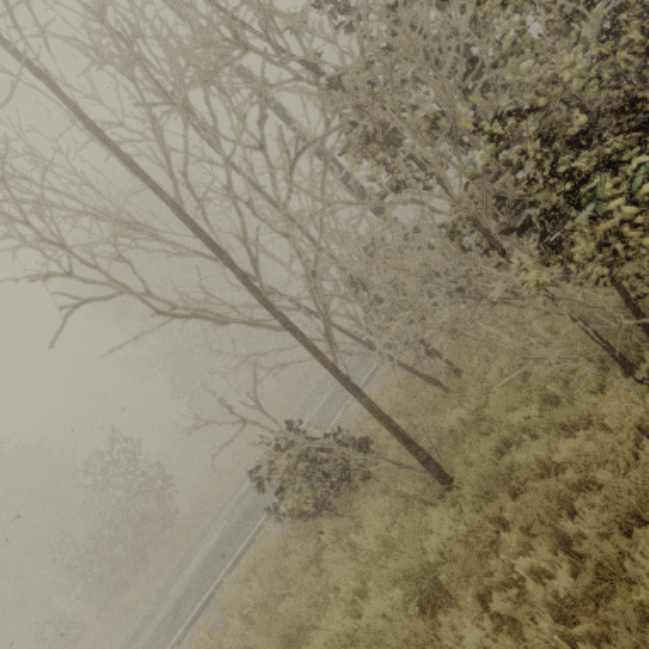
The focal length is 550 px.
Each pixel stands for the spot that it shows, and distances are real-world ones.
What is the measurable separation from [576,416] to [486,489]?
1.36 m

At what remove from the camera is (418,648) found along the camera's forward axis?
18.2 ft

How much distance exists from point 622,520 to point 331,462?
576 cm

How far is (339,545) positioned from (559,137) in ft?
22.2

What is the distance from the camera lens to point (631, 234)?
3.50 metres

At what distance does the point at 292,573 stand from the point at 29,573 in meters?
31.0

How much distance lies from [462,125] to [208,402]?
103 feet

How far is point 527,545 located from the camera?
5804 mm

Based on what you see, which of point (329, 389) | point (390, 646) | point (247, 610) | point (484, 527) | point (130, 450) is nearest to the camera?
point (390, 646)

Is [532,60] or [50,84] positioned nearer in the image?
[532,60]

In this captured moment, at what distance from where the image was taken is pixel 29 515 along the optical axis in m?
29.6

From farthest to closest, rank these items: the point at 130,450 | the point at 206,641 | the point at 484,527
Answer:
the point at 130,450 → the point at 206,641 → the point at 484,527

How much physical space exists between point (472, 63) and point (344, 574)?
6810 millimetres

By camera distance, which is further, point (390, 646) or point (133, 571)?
point (133, 571)

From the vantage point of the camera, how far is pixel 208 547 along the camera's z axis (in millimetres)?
16080

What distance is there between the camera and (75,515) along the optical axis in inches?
1277

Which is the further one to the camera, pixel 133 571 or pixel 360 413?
pixel 133 571

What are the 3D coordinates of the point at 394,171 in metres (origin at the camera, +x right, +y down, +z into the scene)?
(0.83, -1.89, 7.08)

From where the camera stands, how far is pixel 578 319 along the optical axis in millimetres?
6093

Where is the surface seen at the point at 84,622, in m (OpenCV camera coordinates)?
(-11.30, 14.01, 23.76)

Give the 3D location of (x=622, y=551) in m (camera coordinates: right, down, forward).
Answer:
(2.53, 1.97, 4.85)

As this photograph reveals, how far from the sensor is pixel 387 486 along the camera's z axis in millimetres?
9816
